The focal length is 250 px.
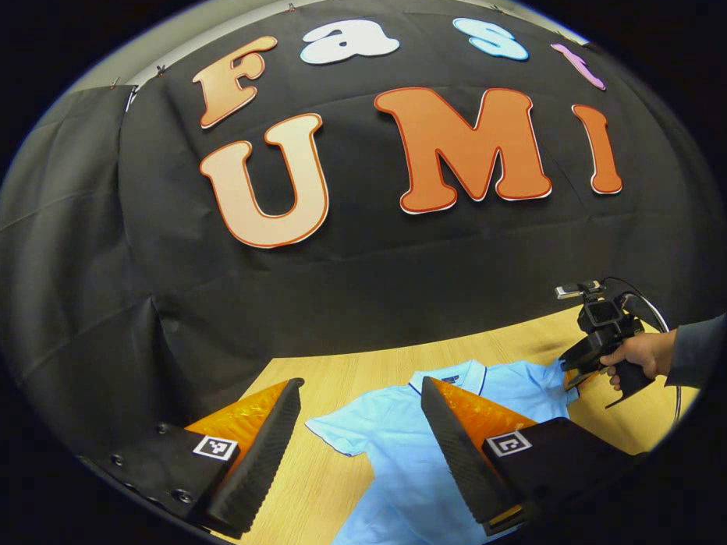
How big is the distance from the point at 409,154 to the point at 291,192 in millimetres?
269

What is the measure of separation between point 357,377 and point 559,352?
19.52 inches

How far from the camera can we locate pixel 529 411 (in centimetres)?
29.3

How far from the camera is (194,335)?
59.1cm

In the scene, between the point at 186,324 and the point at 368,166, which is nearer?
the point at 368,166

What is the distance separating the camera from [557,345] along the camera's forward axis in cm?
43.7

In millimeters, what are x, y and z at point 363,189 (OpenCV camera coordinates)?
(2, -195, 493)

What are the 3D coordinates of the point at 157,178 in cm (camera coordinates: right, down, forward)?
(-57.7, -30.8, 47.8)

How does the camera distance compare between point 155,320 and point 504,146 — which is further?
point 155,320

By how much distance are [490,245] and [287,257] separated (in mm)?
478

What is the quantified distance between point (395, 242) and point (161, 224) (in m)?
0.626

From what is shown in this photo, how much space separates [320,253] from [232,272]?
270 mm

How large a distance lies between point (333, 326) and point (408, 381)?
0.257 metres

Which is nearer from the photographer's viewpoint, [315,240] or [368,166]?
[368,166]

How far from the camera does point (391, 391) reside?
482 mm

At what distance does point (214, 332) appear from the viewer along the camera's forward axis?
0.629m

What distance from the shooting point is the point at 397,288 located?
1.922 ft

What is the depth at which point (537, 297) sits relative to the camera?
0.559 metres

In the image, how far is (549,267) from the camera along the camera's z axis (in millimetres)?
517

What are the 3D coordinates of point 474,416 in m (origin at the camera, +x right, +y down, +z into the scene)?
(0.054, 0.078, 0.092)

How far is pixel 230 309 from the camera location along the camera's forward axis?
2.093ft
